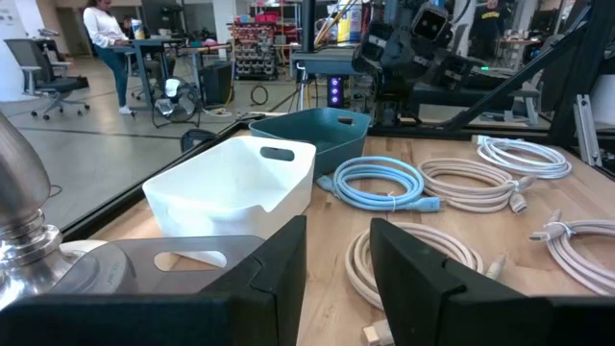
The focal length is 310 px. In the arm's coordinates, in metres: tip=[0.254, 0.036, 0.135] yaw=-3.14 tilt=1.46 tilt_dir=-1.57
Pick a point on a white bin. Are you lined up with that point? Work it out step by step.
White bin: pixel (233, 192)
Where the gripper would land if lowered straight down: below the image
Error right in the image ≈ -0.113 m
Error up in the image ≈ 0.262 m
Image right, in the arm's axes = (cos(yaw), sin(yaw)) = (cos(-3.14), sin(-3.14)) = (-1.000, -0.002)
Image up, in the arm's axes = (-sin(yaw), cos(yaw)) = (0.002, -1.000)
Move = error right × image right + error up × image up = -0.113 × (-1.000, -0.002) + 0.262 × (0.002, -1.000) = (0.114, -0.262) m
Goal = tip + move = (0.254, 0.036) + (0.114, -0.262) = (0.368, -0.226) m
Distance to move = √(0.114² + (-0.262)²) = 0.286 m
Lined up (within 0.02 m)? 0.286 ≥ 0.02, so no
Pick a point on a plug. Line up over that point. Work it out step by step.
Plug: pixel (517, 202)
Where the gripper would land if lowered straight down: below the image
Error right in the image ≈ 0.216 m
Error up in the image ≈ 0.205 m
Image right, in the arm's axes = (cos(yaw), sin(yaw)) = (cos(-3.14), sin(-3.14)) = (-1.000, -0.002)
Image up, in the arm's axes = (-sin(yaw), cos(yaw)) = (0.002, -1.000)
Move = error right × image right + error up × image up = 0.216 × (-1.000, -0.002) + 0.205 × (0.002, -1.000) = (-0.216, -0.205) m
Goal = tip + move = (0.254, 0.036) + (-0.216, -0.205) = (0.038, -0.169) m
Distance to move = √((-0.216)² + (-0.205)²) = 0.298 m
Already lined up (within 0.02 m)? 0.298 ≥ 0.02, so no
